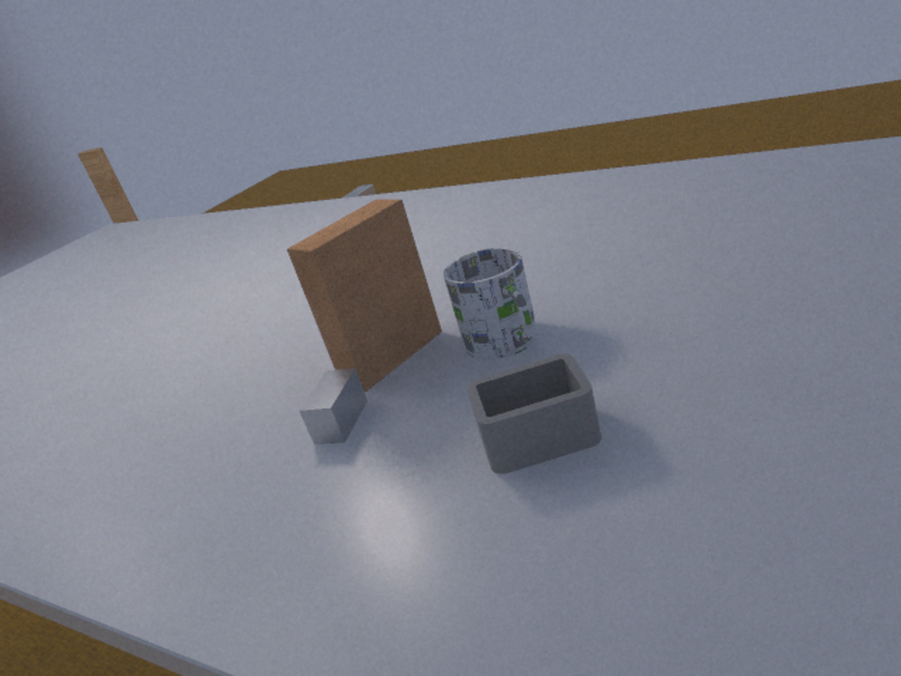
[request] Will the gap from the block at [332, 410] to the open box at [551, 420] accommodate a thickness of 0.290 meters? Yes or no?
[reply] No.
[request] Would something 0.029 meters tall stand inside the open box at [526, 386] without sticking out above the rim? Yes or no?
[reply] Yes.
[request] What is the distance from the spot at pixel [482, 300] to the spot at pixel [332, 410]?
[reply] Approx. 0.184 meters.
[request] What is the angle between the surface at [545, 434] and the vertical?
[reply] Approx. 0 degrees.
